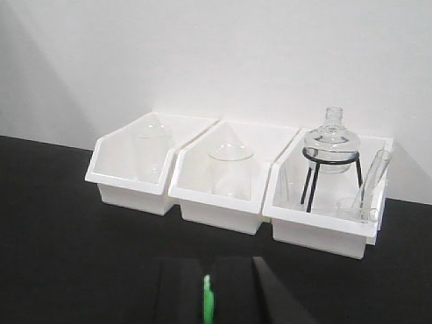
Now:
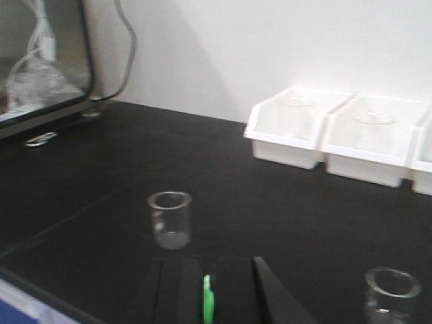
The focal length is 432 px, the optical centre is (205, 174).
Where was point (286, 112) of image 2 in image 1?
[140, 144]
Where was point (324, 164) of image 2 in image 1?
[179, 207]
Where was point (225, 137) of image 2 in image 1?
[74, 177]
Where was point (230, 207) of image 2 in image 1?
[43, 286]
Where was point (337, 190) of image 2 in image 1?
[187, 245]
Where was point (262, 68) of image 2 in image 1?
[117, 91]
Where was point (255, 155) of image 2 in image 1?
[103, 199]
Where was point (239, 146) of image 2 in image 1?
[86, 189]
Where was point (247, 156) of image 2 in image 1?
[94, 201]
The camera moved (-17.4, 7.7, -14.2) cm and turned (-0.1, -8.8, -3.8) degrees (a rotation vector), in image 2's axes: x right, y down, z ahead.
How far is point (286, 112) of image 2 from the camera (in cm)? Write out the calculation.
Same point in image 1: (140, 144)
Lens distortion: small
With the camera's turn undone = (140, 144) rotated by (0.1, 8.8, 3.8) degrees = (209, 142)
Shift in x = 209 - 286 = -77 px
Pixels from centre = 209 - 205 = 4 px
Depth = (focal length × move right - pixels from centre × move ahead) / shift = (432 × (-17.4) - 4 × (-14.2)) / (-77) = (-7516.8 - (-56.8)) / (-77) = -7460 / (-77) = 96.9 cm
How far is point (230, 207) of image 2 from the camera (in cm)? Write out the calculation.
Same point in image 1: (43, 286)
Lens distortion: small
With the camera's turn undone = (43, 286) rotated by (0.1, 8.8, 3.8) degrees = (109, 272)
Shift in x = 109 - 230 = -121 px
Pixels from centre = 109 - 205 = -96 px
Depth = (focal length × move right - pixels from centre × move ahead) / shift = (432 × (-17.4) - (-96) × (-14.2)) / (-121) = (-7516.8 - 1363.2) / (-121) = -8880 / (-121) = 73.4 cm
